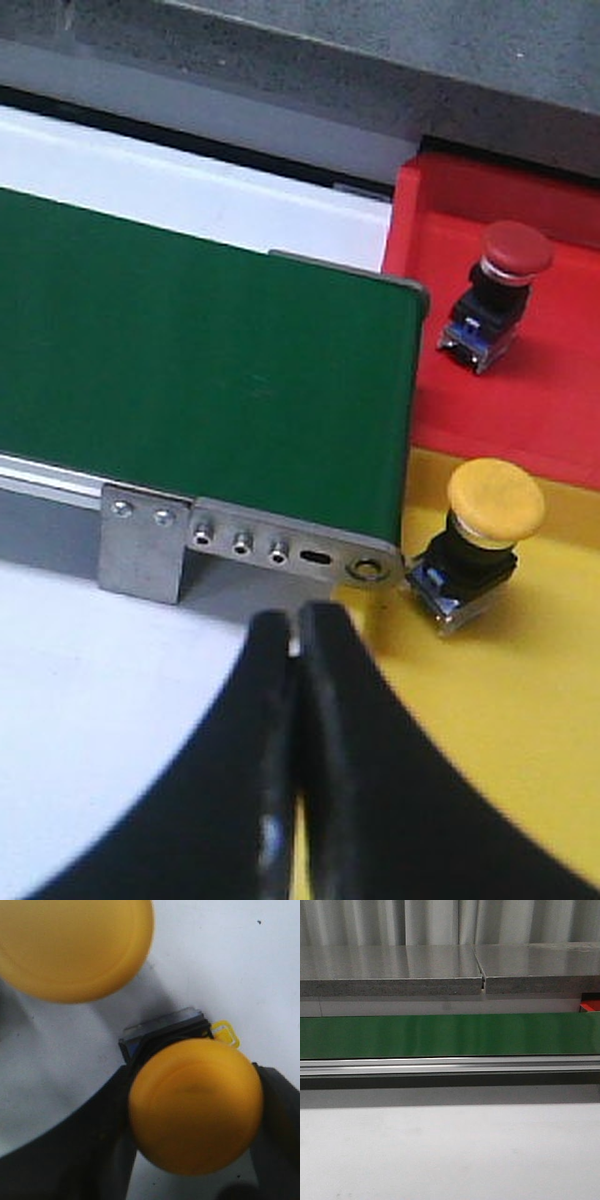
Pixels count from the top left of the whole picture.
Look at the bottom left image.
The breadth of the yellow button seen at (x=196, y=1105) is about 0.04 metres.
